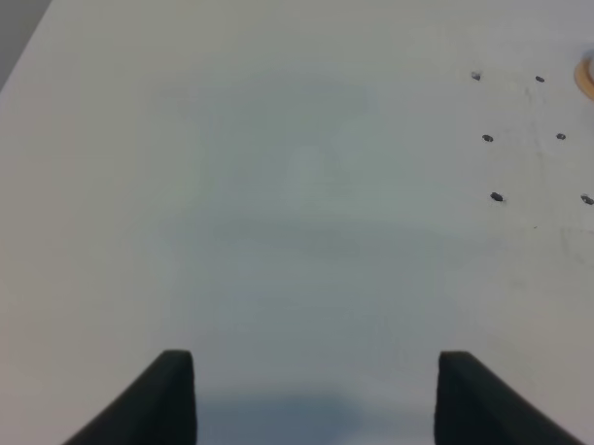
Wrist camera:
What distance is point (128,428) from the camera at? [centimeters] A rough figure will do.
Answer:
Around 9 cm.
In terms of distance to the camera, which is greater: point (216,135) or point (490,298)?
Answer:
I'd go with point (216,135).
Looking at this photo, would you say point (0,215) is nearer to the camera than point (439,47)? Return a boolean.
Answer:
true
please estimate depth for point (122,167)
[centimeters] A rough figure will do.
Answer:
The depth is 38 cm.
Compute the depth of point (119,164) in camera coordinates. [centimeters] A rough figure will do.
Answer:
Approximately 38 cm.
